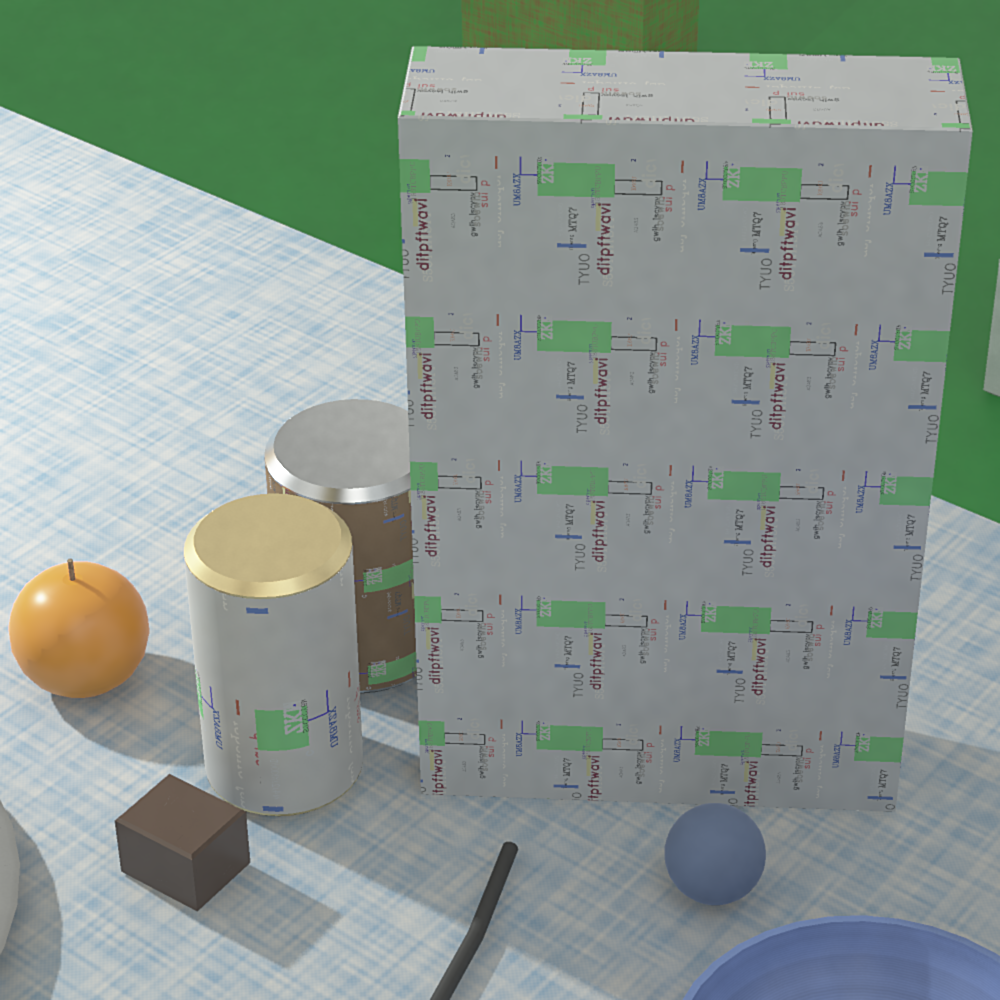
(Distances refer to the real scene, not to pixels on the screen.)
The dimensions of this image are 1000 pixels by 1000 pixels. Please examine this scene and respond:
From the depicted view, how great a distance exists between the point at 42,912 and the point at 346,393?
0.381m

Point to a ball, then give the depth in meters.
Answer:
(715,854), 0.994 meters

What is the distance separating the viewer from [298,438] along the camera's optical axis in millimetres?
1088

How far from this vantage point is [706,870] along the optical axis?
0.994 meters

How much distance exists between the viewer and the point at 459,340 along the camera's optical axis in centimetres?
93.8

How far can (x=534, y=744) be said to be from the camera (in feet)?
3.447

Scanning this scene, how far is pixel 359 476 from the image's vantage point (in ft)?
3.497

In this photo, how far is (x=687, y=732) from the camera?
1.042 metres

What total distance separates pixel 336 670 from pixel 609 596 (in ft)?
0.375

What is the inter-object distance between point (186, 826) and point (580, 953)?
162mm

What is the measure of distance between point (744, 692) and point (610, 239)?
214 millimetres

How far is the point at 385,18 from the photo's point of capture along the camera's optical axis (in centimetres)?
307.5

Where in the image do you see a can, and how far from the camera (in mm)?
(275, 653), 1005 mm

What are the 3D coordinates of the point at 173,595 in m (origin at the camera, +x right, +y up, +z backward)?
(-0.149, -0.044, -1.180)

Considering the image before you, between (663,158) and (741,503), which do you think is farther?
(741,503)

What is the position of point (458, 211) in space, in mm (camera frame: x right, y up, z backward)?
(-15, 101, -906)

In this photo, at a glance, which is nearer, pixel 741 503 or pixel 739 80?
pixel 739 80

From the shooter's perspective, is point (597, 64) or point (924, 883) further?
point (924, 883)

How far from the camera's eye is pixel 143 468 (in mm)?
1262
